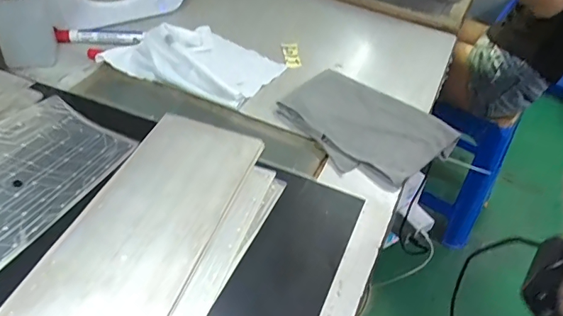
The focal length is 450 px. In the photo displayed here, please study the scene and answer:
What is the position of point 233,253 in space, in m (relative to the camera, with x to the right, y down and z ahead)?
(-0.040, 0.080, 0.375)

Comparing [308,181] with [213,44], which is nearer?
[308,181]

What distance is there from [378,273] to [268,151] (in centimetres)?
68.0

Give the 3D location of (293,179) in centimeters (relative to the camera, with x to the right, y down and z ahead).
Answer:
(1.1, 2.1, 44.1)

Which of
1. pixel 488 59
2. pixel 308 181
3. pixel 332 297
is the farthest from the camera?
pixel 488 59

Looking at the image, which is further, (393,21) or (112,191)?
(393,21)

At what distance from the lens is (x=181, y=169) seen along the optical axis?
0.437 meters

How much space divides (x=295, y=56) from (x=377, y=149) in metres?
0.198

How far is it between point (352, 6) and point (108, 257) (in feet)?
2.008

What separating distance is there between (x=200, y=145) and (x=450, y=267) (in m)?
1.363

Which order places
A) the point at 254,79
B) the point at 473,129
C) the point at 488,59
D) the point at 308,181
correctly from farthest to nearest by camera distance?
the point at 473,129
the point at 488,59
the point at 254,79
the point at 308,181

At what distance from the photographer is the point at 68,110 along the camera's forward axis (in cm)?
47.3

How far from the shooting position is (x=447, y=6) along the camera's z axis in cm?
76.6

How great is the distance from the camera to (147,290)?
34.2 cm

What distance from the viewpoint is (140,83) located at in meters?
0.544

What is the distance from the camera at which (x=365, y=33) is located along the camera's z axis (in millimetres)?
836

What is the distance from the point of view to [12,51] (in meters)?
0.523

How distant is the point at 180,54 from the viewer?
541 millimetres

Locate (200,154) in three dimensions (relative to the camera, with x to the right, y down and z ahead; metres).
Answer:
(-0.082, -0.004, 0.453)

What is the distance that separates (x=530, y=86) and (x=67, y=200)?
116.4 cm

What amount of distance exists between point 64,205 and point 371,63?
65.5 centimetres

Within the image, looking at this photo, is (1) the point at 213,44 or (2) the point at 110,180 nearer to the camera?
(2) the point at 110,180

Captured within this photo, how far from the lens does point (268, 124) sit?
51.0 centimetres
